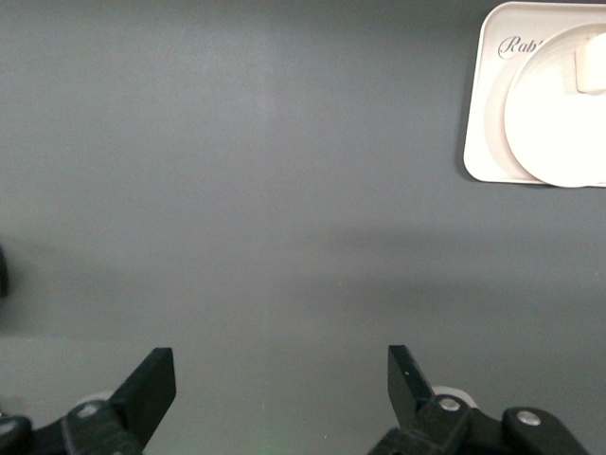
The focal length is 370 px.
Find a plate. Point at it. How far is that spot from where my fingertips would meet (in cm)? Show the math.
Where the fingertips would meet: pixel (282, 370), depth ≈ 16.4 cm
Plate: pixel (554, 122), depth ≈ 48.6 cm
Forward = object depth − fingertip depth = 48.6 − 16.4 = 32.2 cm
Right of the fingertips ≈ 34.2 cm
Down from the fingertips ≈ -20.7 cm
Distance = √(forward² + right² + down²) = √(32.2² + 34.2² + (-20.7)²) = 51.3 cm
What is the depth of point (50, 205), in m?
0.54
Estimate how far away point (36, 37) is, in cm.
48.3
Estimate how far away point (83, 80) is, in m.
0.49
